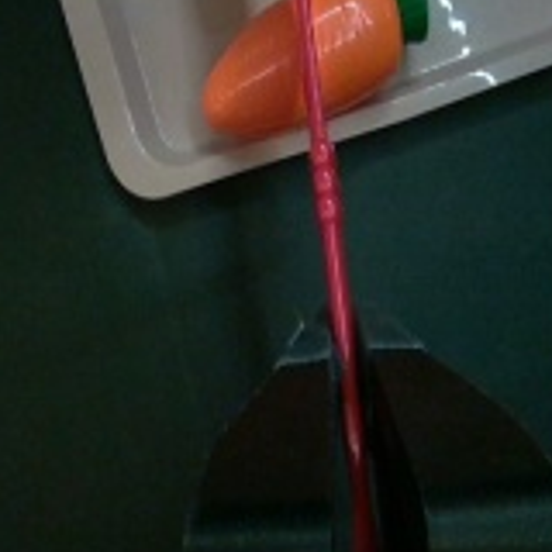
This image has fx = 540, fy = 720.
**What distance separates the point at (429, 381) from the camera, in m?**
0.100

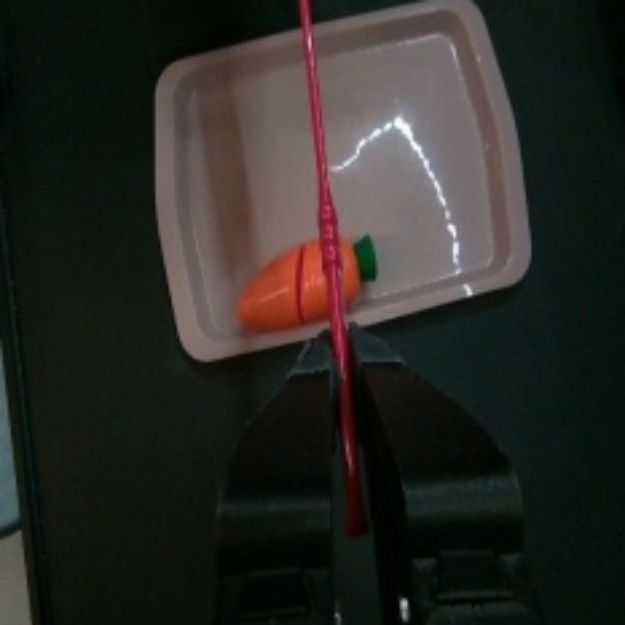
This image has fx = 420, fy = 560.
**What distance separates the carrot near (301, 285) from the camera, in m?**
0.224

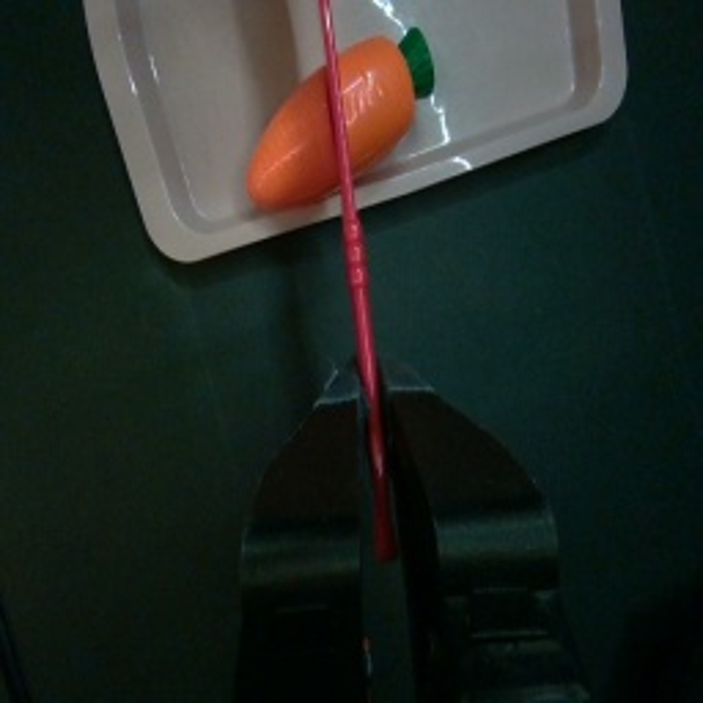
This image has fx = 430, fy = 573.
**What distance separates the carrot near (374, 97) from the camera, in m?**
0.154

